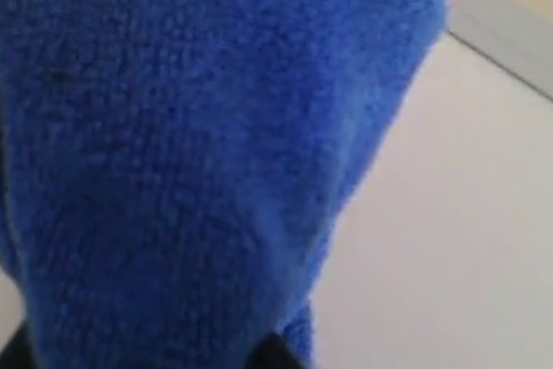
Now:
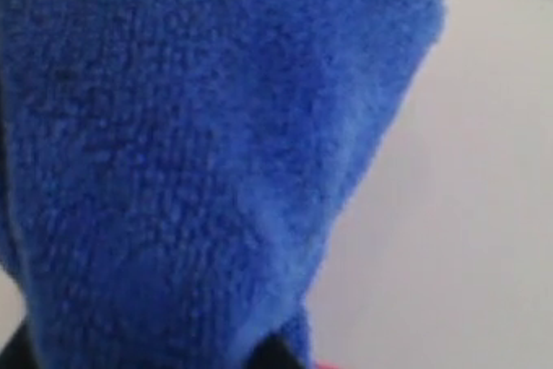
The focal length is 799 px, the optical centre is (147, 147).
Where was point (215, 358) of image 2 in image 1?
moved
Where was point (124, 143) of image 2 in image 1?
moved
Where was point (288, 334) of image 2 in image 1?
on the gripper
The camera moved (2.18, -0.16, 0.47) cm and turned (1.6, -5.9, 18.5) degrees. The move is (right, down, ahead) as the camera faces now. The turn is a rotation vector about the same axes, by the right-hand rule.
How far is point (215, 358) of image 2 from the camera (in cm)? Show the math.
In image 1: it moved, so can't triangulate
Depth ≈ 8.8 cm
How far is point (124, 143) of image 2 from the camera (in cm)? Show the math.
In image 1: it moved, so can't triangulate
Depth ≈ 9.4 cm
